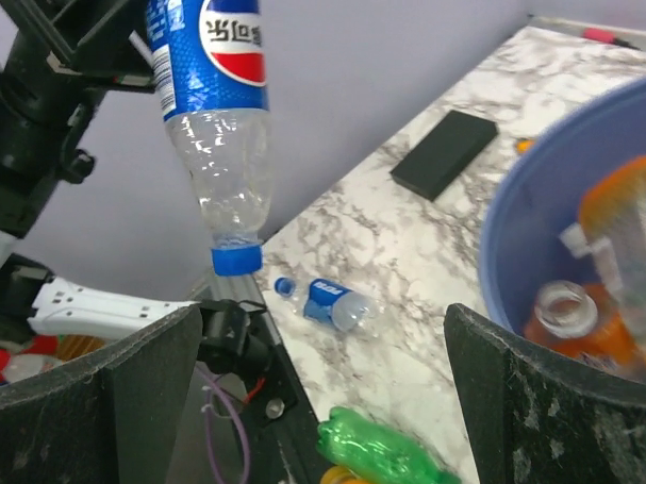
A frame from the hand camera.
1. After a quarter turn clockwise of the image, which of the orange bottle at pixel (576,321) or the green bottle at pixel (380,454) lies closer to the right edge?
the orange bottle
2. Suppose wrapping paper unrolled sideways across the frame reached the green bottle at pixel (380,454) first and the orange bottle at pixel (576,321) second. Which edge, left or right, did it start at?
left
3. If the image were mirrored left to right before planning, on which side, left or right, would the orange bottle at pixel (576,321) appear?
left
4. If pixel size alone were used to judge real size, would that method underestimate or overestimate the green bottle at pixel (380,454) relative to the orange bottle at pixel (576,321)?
underestimate
